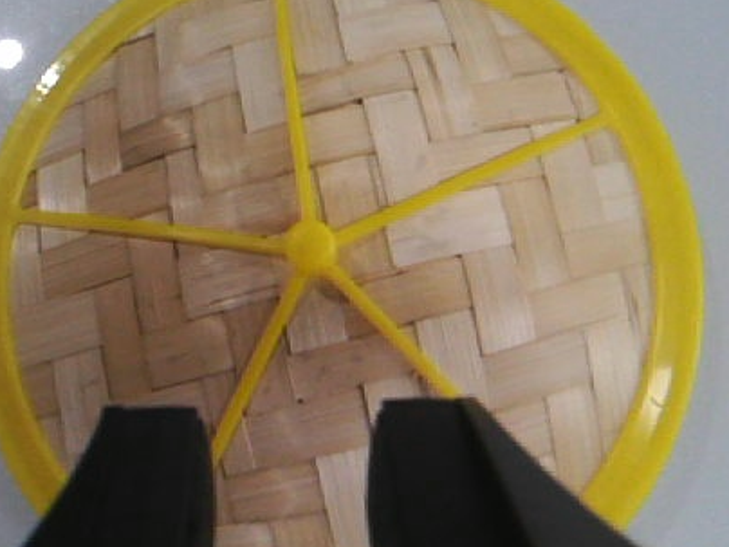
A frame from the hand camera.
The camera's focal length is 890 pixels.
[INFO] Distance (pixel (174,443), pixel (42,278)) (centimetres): 17.7
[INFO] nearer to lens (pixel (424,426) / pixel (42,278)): pixel (424,426)
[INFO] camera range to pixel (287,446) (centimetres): 24.5
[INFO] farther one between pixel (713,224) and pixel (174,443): pixel (713,224)
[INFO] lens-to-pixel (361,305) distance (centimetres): 24.3
